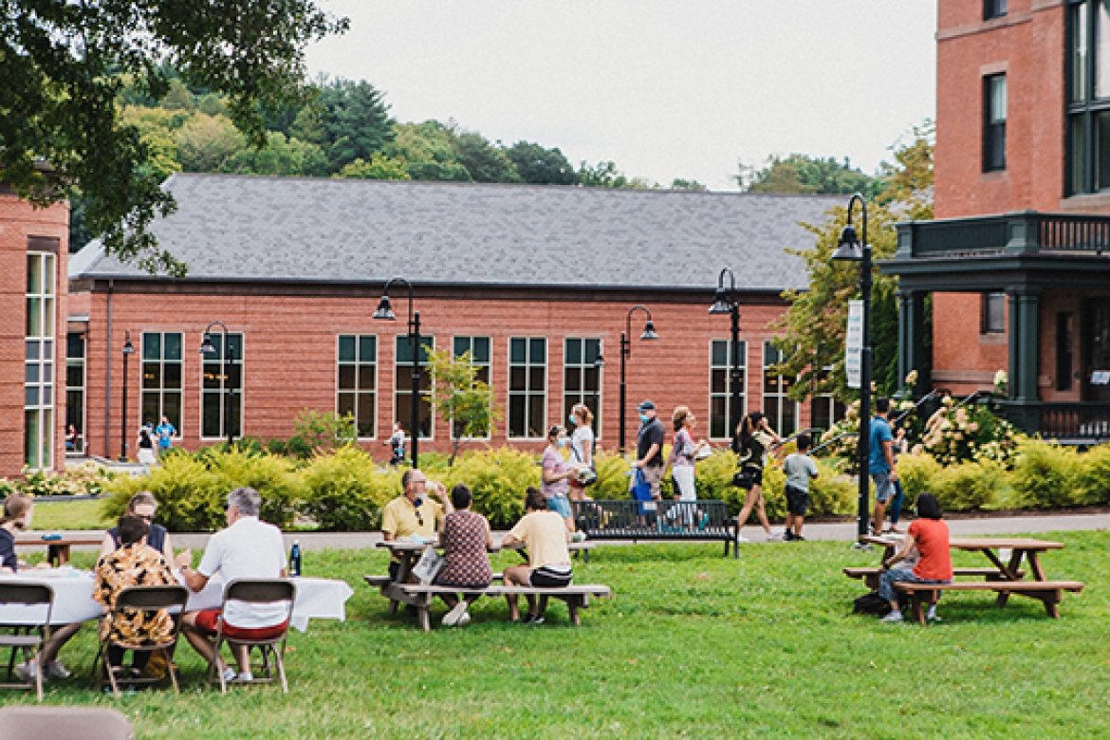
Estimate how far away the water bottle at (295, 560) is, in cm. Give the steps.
Edge pixels: (295, 540), (294, 576)
Physical size ~ 34.2 cm
Apparent size = sqrt((295 - 294)**2 + (576 - 540)**2) = 36 px
Focal length ~ 1560 px
Distance = focal length * physical size / apparent size = 1560 * 34.2 / 36 = 1482.0 cm
